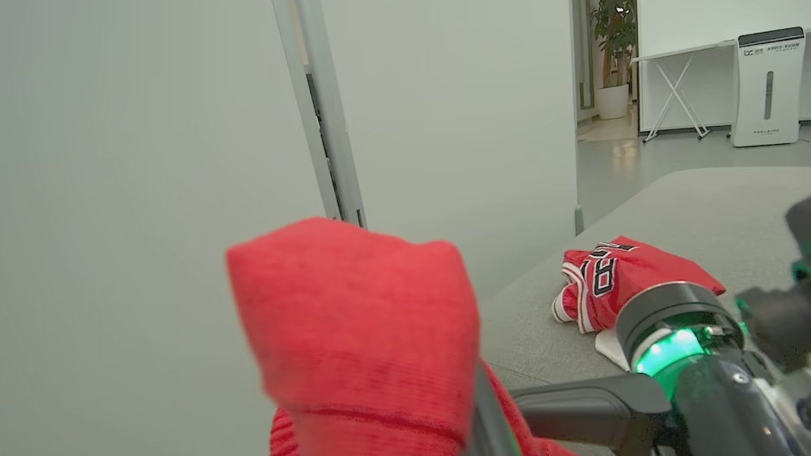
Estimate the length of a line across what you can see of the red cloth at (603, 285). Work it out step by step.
Actual size ~ 16.2 cm
Endpoints: (555, 298), (693, 262)
Apparent size = sqrt((693 - 555)**2 + (298 - 262)**2) = 143 px
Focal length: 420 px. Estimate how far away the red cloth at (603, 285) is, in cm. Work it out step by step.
Depth = focal length * actual size / apparent size = 420 * 16.2 / 143 = 47.6 cm
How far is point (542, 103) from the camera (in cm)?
114.3
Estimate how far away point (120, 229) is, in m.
0.49
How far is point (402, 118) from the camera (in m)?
0.79
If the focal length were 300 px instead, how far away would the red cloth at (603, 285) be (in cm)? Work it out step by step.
Depth = focal length * actual size / apparent size = 300 * 16.2 / 143 = 34.0 cm
